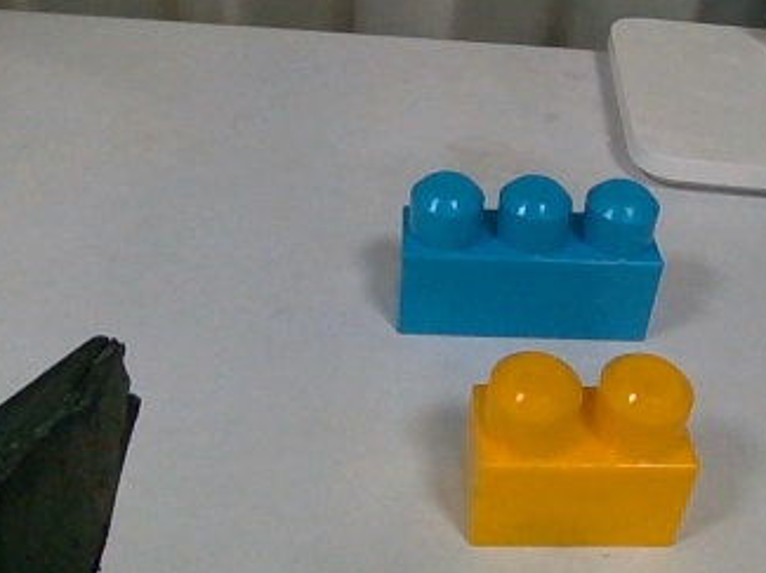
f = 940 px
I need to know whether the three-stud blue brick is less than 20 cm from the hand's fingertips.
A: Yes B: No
B: No
